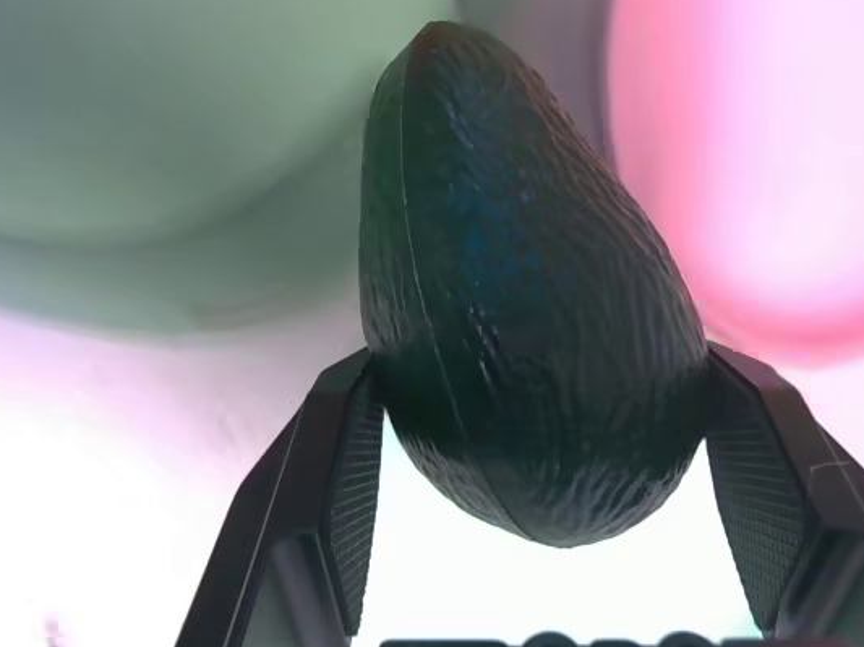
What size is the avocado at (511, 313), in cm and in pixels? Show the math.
Real span ~ 9.0 cm
Edges: (370, 108), (649, 512)
Span in pixels = sqrt((649 - 370)**2 + (512 - 108)**2) = 491 px
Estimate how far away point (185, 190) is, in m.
0.162
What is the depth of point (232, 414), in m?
0.177
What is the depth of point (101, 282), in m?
0.160
